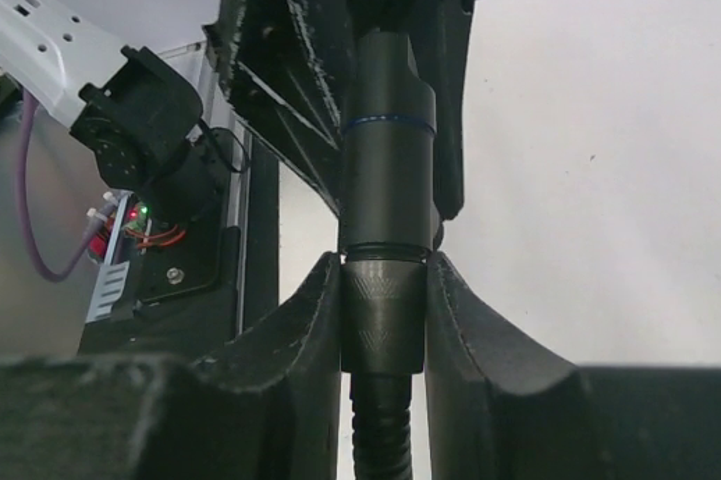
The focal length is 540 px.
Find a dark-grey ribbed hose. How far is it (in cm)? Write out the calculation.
Location: (380, 458)
Edges: (354, 451), (409, 449)
Size in pixels = √((409 − 354)² + (451 − 449)²) = 55 px
Real size ≈ 1.3 cm
Depth = focal length × real size ÷ size in pixels = 540 × 1.3 ÷ 55 = 12.8 cm
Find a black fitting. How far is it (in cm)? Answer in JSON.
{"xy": [389, 138], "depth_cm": 13.5}
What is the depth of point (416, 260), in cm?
13.1
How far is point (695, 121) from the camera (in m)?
0.46
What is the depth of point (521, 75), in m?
0.54
